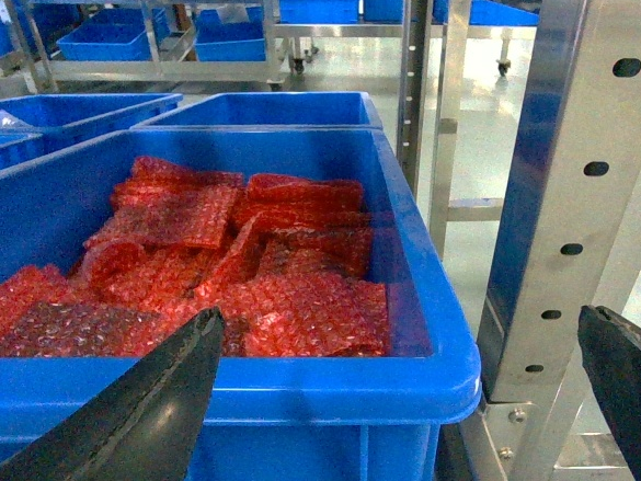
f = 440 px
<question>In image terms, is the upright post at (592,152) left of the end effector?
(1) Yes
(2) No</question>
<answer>2</answer>
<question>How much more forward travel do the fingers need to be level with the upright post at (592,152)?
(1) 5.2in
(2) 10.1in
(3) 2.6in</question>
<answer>1</answer>
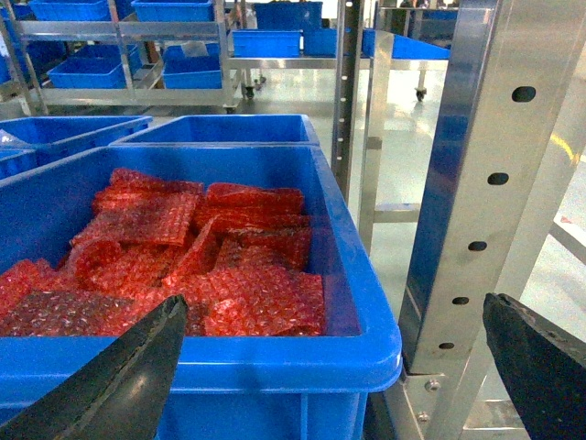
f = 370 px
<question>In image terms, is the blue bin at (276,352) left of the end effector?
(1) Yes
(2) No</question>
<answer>1</answer>
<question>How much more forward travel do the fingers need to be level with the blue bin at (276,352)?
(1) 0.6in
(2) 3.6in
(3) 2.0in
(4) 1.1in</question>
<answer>4</answer>
